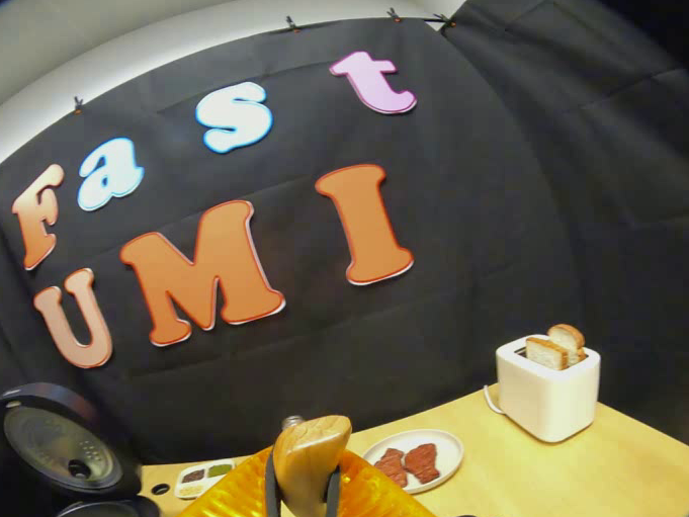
viewer distance to the surface at (126, 132): 67.2 centimeters
viewer distance to the surface at (403, 399): 68.3 centimeters
viewer distance to the surface at (544, 154): 72.7 centimeters
